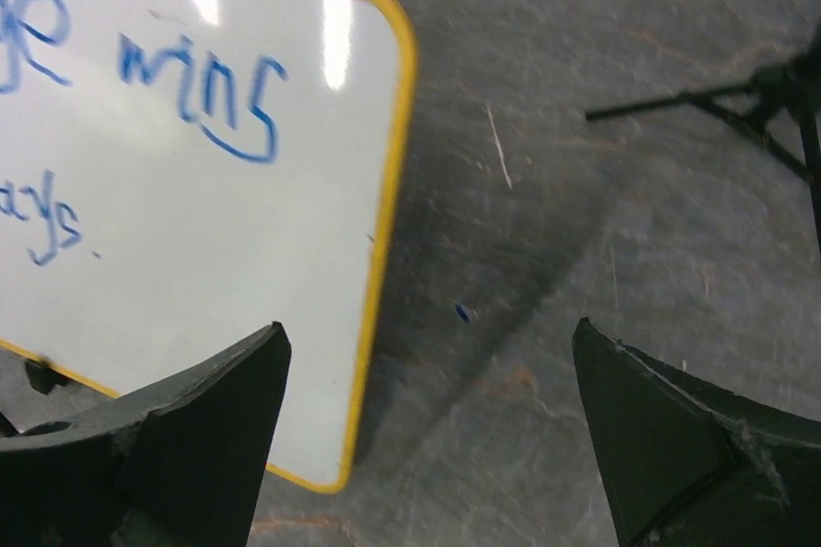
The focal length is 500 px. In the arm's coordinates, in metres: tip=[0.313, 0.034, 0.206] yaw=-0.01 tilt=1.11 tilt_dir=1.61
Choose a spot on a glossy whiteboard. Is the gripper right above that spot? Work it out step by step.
Glossy whiteboard: pixel (179, 127)
Spot straight below the gripper: (461, 366)
Offset right in the picture: about -0.114 m
Offset up in the picture: about 0.095 m
Picture right, in the arm's axes = (cos(yaw), sin(yaw)) = (cos(-0.01), sin(-0.01)) = (1.000, -0.010)
Picture up, in the arm's axes = (-sin(yaw), cos(yaw)) = (0.010, 1.000)
Move = offset right * picture right + offset up * picture up = -0.114 * (1.000, -0.010) + 0.095 * (0.010, 1.000) = (-0.113, 0.096) m
Target = tip + move = (0.313, 0.034) + (-0.113, 0.096) = (0.200, 0.130) m
Distance to move = sqrt((-0.113)^2 + 0.096^2) = 0.148 m
Lined up (within 0.02 m)? 0.148 >= 0.02, so no
